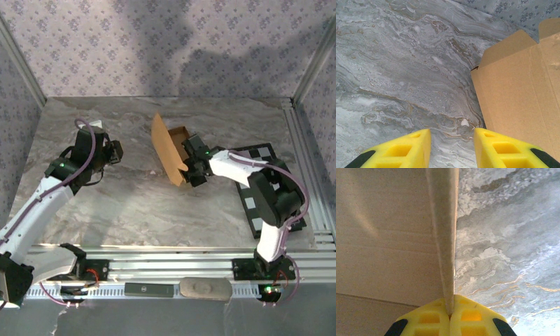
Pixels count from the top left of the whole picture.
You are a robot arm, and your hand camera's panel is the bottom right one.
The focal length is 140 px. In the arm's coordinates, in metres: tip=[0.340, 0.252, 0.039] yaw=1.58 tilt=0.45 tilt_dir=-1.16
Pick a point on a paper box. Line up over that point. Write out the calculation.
Paper box: at (388, 237)
Spot straight below the gripper: (461, 280)
Error right in the image: about -0.053 m
Error up in the image: about 0.035 m
Image right, in the arm's axes = (cos(yaw), sin(yaw)) = (cos(1.58), sin(1.58)) = (-0.009, 1.000)
Image up, in the arm's axes = (-sin(yaw), cos(yaw)) = (-1.000, -0.009)
Move = error right * image right + error up * image up = -0.053 * (-0.009, 1.000) + 0.035 * (-1.000, -0.009) = (-0.035, -0.053) m
New position = tip + move = (0.340, 0.252) + (-0.035, -0.053) = (0.305, 0.199) m
Distance to move = sqrt((-0.035)^2 + (-0.053)^2) = 0.064 m
Lined up to begin with (within 0.02 m)? 0.064 >= 0.02, so no
